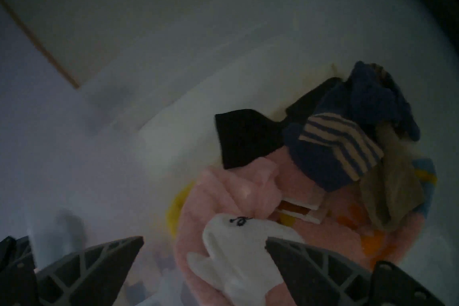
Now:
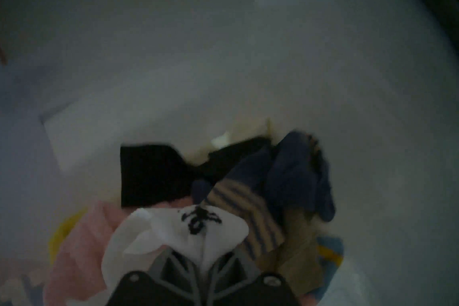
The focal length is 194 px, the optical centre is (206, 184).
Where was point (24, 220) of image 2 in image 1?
[125, 223]
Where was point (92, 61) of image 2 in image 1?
[158, 78]
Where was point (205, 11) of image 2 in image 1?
[248, 4]
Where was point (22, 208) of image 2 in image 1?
[123, 214]
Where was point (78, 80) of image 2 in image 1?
[151, 98]
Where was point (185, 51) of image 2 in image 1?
[239, 47]
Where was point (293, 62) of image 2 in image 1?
[349, 31]
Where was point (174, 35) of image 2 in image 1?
[226, 35]
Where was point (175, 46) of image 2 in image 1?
[228, 45]
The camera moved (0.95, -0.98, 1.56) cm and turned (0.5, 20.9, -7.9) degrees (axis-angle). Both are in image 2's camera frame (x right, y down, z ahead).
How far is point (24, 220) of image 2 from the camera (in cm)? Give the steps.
Match in image 1: (125, 223)
Lens distortion: too large to triangulate
Estimated depth: about 24.8 cm
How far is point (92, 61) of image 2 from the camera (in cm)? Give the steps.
Match in image 1: (158, 78)
Lens distortion: too large to triangulate
Estimated depth: about 30.3 cm
